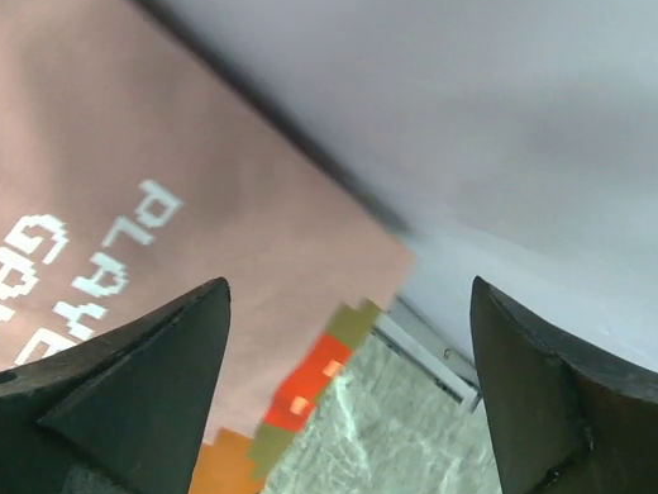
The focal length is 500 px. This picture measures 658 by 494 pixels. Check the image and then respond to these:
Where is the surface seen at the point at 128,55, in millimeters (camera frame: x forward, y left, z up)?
(150, 59, 57)

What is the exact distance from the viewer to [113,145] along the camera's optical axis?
0.501 feet

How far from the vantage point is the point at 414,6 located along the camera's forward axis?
9.6cm

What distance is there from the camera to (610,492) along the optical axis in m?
0.063

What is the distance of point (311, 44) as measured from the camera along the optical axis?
5.21 inches

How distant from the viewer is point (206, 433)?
17.8cm

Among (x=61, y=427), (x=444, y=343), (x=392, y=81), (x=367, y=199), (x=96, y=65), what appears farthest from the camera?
(x=444, y=343)

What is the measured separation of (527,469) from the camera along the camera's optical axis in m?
0.095

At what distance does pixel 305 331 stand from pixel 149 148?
0.278 ft

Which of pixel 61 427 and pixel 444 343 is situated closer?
pixel 61 427

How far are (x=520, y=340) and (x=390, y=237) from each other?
4.04 inches

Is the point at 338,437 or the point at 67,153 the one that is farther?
the point at 338,437

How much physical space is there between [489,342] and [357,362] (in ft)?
0.558

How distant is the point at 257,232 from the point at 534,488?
4.63 inches

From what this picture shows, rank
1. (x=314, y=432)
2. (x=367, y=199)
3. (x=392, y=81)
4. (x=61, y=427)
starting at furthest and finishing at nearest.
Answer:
(x=314, y=432) → (x=367, y=199) → (x=392, y=81) → (x=61, y=427)

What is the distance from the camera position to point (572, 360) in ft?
0.273

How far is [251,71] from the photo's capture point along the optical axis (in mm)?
170

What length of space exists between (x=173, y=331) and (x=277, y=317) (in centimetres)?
7.6

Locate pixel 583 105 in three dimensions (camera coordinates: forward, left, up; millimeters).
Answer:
(91, -49, 27)

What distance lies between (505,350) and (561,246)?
0.055 m

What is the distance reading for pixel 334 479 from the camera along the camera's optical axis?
292 mm

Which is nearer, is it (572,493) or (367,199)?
(572,493)

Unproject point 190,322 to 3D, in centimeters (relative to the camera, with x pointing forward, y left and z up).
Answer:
(12.1, 3.3, -1.8)
